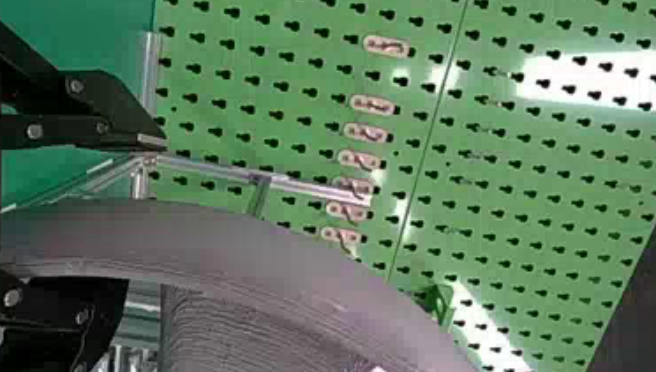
The surface at (x=152, y=180) has a depth from the camera of 681 mm.
The actual distance between the surface at (x=152, y=180) and the surface at (x=327, y=129) is close to 330 mm.
Between the surface at (x=655, y=226) and the surface at (x=445, y=46), the more distant from the lens is the surface at (x=655, y=226).
The depth of the surface at (x=327, y=129) is 674 mm.
A string stretched from the surface at (x=457, y=247) to the surface at (x=330, y=53) would measure 442 mm.
Measured point to point, the surface at (x=445, y=46) and the surface at (x=429, y=177) are 230 mm apart.
Relative to the camera, the surface at (x=330, y=53) sits at a depth of 640 mm.
The camera depth at the surface at (x=429, y=177) is 712 mm.
